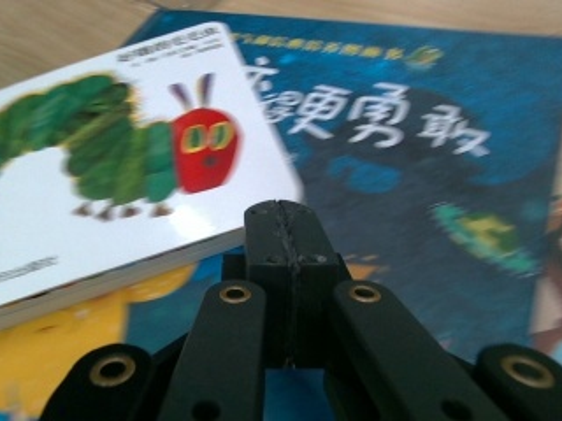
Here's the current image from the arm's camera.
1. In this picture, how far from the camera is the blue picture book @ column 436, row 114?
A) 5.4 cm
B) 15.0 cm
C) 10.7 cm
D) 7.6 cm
B) 15.0 cm
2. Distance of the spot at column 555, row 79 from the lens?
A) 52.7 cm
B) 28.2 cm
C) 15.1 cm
C) 15.1 cm
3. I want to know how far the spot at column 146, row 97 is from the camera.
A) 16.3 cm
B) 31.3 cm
A) 16.3 cm
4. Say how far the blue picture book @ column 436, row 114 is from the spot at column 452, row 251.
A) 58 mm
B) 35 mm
A) 58 mm
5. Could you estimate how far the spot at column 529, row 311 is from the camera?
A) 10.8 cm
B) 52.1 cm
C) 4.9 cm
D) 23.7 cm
A) 10.8 cm
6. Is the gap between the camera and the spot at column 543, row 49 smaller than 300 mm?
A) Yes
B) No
A) Yes
